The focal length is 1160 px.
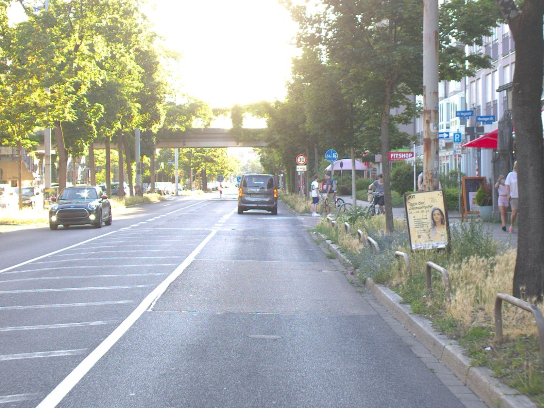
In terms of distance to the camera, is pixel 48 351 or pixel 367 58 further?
pixel 367 58

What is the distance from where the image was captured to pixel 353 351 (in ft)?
35.9

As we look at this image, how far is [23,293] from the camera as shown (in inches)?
615

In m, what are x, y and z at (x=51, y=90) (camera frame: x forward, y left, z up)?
(47.00, 8.87, 4.55)

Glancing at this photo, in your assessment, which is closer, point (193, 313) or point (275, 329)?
point (275, 329)

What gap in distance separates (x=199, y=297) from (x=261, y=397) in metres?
7.21

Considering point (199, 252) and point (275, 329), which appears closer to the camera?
point (275, 329)

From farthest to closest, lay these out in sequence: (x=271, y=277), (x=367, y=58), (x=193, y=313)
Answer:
(x=367, y=58) → (x=271, y=277) → (x=193, y=313)

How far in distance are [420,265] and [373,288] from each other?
1.54m

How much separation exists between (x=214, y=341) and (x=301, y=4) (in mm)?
14584

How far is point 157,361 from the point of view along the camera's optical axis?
10.1 metres

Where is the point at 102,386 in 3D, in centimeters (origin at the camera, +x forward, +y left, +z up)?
(880, 127, -137)

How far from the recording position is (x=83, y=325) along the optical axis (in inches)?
485

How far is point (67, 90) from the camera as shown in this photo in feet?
157

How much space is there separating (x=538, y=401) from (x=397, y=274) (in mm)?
9025

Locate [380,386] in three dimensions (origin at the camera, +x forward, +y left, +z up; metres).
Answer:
(8.98, -0.84, -1.39)

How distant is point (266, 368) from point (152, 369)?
941mm

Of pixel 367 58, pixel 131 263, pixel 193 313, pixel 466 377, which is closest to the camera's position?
pixel 466 377

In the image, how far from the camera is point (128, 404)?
8038mm

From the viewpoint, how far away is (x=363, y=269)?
19990mm

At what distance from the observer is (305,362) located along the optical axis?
1004 cm

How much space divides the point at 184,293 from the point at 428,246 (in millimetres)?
3796

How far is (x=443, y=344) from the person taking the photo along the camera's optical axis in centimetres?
1068
